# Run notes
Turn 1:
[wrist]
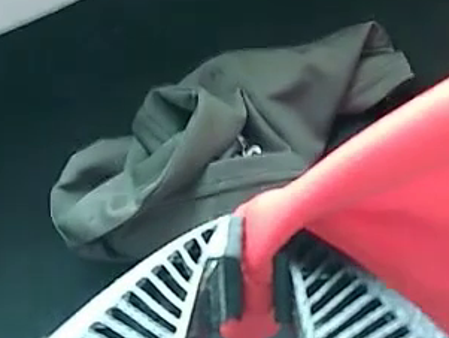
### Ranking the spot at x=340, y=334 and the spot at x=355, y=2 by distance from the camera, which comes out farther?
The spot at x=355, y=2.

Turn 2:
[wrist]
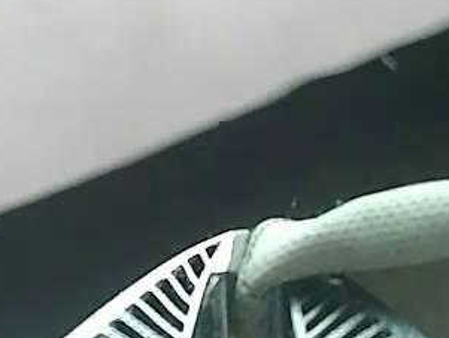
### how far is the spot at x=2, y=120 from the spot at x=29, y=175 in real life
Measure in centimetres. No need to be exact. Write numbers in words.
Eight centimetres.

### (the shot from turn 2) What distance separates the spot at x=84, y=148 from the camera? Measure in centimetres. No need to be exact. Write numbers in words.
Seventy centimetres.

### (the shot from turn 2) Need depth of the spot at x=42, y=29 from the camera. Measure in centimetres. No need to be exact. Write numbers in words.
Sixty centimetres.

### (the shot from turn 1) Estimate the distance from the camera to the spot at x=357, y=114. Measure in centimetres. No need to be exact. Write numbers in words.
Forty-seven centimetres.

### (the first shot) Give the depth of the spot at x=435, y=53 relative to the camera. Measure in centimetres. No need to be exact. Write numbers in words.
Fifty-one centimetres.

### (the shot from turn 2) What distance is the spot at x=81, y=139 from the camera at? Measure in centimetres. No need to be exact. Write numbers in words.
Sixty-nine centimetres.

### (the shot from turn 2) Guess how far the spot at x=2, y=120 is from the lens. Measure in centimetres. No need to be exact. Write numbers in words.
Sixty-seven centimetres.

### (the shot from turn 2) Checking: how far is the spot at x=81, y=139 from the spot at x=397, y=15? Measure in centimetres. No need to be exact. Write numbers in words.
Thirty-three centimetres.

